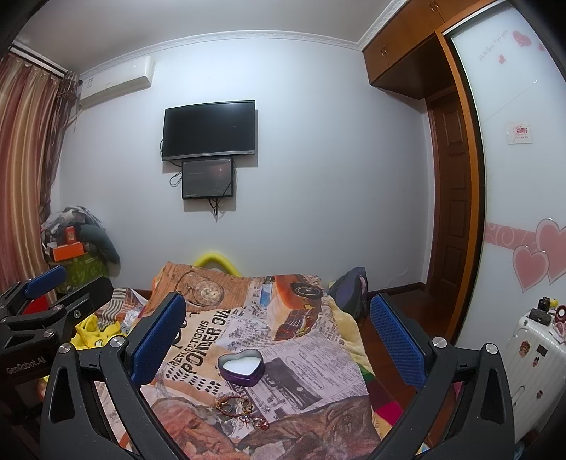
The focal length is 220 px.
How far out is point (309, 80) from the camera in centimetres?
151.3

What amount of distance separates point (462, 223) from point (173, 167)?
244.3cm

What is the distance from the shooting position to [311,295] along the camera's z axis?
88.8cm

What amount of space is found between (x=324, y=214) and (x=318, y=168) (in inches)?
14.55

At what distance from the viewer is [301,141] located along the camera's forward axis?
159.5cm

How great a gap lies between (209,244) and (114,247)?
0.912m

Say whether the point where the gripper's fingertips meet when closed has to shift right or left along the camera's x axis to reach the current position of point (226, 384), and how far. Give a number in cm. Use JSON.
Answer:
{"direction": "left", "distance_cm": 10.3}

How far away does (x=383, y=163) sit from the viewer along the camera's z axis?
1.689 metres

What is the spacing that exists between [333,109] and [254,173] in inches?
34.51

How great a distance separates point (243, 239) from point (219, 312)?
105.9 cm

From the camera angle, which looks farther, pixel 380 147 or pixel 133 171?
pixel 380 147

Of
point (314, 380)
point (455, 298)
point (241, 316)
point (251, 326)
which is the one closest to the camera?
point (314, 380)

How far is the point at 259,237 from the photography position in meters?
1.677

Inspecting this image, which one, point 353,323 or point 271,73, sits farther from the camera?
point 271,73

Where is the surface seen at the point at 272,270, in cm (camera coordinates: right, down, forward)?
(-2.7, 28.7, 172.9)

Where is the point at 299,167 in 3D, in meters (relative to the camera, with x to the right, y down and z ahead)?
(0.184, -0.514, 1.625)

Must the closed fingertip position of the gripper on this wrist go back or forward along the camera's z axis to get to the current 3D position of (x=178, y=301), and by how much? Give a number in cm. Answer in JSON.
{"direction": "back", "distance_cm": 2.8}

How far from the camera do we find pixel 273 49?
1429 mm

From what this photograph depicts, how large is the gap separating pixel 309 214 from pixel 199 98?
1.323 m

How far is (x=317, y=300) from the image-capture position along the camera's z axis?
84.7 centimetres

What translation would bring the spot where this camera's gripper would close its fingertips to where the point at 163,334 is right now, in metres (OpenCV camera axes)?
(-0.052, 0.009, -0.047)

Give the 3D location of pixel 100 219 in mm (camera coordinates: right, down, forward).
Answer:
(-1575, -126, 1492)

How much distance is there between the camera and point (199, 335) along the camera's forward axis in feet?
1.741

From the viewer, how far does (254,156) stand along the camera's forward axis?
158.1 cm

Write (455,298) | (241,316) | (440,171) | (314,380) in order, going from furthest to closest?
(440,171) → (455,298) → (241,316) → (314,380)

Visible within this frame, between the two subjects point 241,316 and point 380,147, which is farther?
point 380,147

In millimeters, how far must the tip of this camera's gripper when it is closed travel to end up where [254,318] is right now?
572
